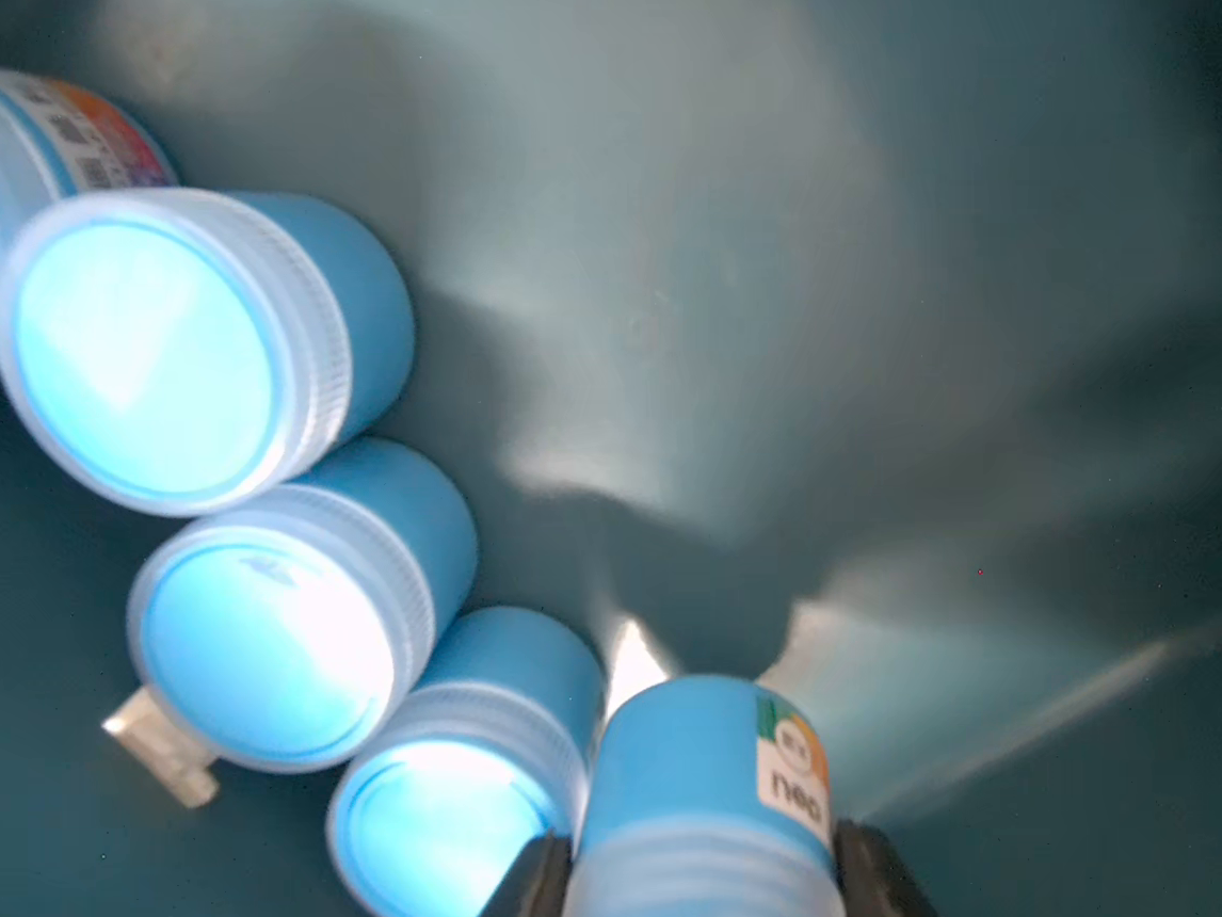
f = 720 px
The span of the round blue lid at (143, 360) from edge to edge is 1.3 inches.
The round blue lid at (143, 360) is at a depth of 3.6 inches.
